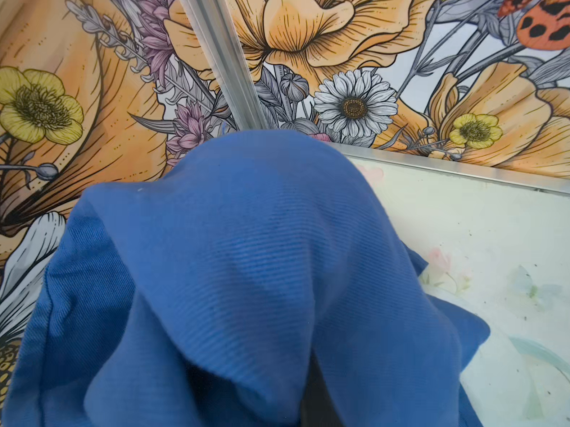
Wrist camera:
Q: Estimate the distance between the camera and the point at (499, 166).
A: Around 36.8 centimeters.
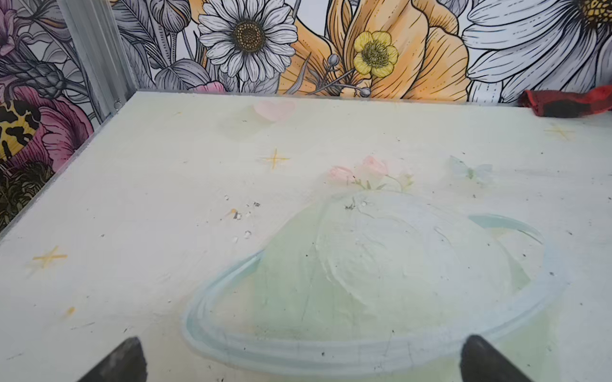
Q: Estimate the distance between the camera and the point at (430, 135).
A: Around 36.2 centimeters.
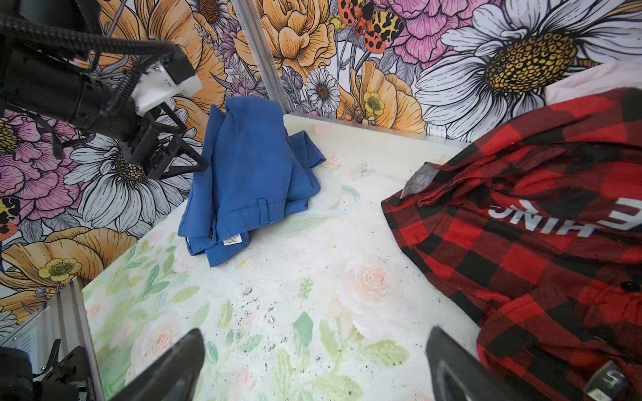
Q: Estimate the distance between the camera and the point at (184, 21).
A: Around 53.6 centimeters.
